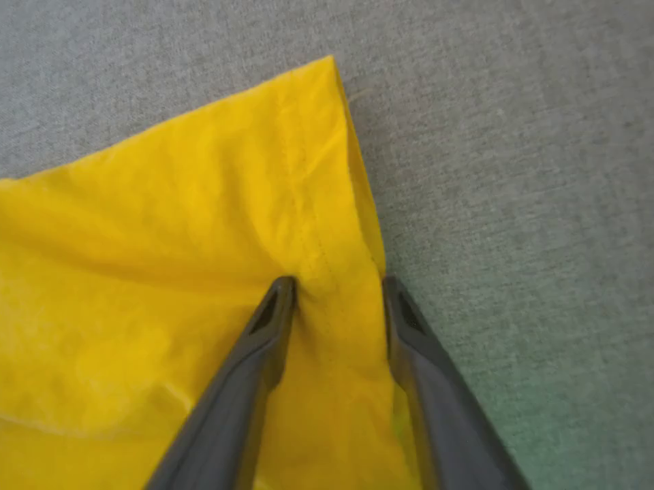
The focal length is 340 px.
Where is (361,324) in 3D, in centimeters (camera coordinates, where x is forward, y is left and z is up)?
(9.2, -0.9, -2.2)

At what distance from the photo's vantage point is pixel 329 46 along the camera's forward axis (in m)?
0.106

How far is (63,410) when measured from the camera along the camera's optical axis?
105 mm

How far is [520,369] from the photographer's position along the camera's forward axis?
0.291ft

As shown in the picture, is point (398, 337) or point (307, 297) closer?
point (398, 337)

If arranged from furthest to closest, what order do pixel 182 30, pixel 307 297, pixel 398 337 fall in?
1. pixel 182 30
2. pixel 307 297
3. pixel 398 337

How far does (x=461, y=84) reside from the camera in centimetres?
9.7

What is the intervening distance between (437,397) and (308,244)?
1.91 inches

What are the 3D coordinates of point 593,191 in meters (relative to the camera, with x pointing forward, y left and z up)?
(0.088, -0.073, 0.015)

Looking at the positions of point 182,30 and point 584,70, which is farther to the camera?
point 182,30

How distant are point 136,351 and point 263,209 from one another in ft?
0.180

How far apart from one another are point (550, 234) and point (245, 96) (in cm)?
9.3

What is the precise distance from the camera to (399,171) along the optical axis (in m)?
0.097

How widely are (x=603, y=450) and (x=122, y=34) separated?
8.07 inches

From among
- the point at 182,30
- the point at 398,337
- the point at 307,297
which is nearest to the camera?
the point at 398,337

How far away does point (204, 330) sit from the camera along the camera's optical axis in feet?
0.319

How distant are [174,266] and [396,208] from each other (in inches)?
2.75

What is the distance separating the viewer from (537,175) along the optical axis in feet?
0.297

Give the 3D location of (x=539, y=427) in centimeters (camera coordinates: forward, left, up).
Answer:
(8.7, -5.7, -4.9)

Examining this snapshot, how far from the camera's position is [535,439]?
8.7cm

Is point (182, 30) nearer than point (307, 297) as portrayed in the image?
No

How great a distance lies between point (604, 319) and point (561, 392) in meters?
0.023

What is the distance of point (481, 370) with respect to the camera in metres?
0.090
